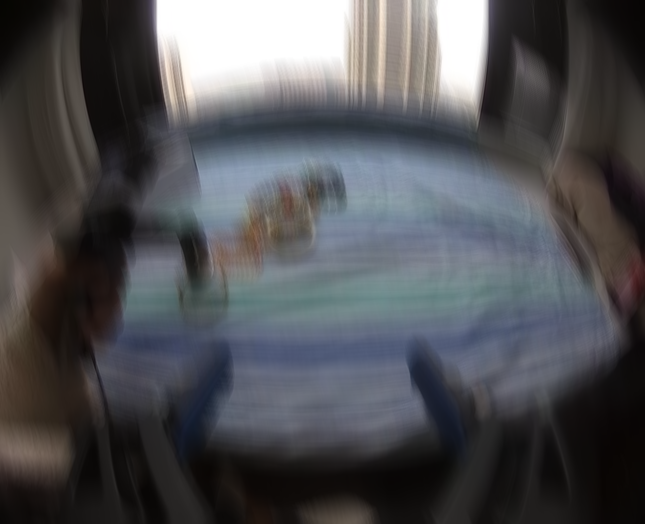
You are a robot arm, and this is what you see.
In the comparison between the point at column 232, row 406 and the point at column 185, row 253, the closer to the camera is the point at column 232, row 406.
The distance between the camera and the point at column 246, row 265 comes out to 12 inches.
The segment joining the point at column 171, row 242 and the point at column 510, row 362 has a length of 15 inches.
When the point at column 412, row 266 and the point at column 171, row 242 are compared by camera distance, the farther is the point at column 412, row 266.
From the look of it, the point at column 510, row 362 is 8 inches from the camera.
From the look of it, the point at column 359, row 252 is 13 inches from the camera.
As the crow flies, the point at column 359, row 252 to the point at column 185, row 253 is 9 inches.
